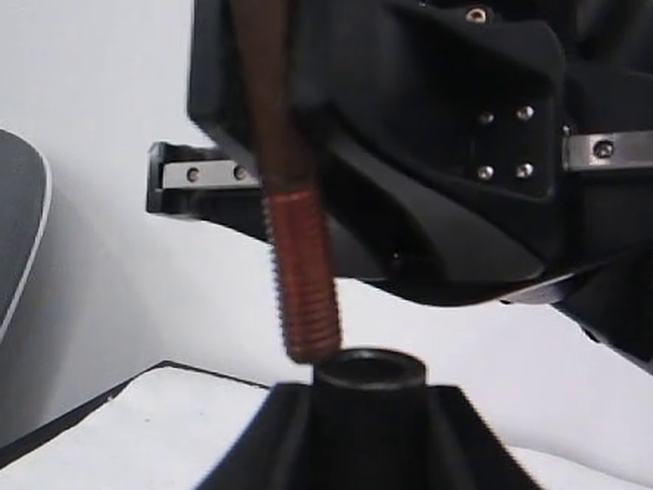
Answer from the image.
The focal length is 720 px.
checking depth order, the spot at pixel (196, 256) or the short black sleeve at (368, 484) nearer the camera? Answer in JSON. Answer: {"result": "short black sleeve at (368, 484)"}
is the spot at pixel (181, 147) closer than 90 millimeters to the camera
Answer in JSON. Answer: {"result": false}
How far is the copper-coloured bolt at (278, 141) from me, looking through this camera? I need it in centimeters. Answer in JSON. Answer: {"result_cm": 10.8}
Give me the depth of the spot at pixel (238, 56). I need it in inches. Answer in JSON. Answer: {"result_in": 4.2}
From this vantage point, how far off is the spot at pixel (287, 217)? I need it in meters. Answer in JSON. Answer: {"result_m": 0.110}
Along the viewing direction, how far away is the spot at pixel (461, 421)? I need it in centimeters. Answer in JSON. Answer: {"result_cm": 10.0}
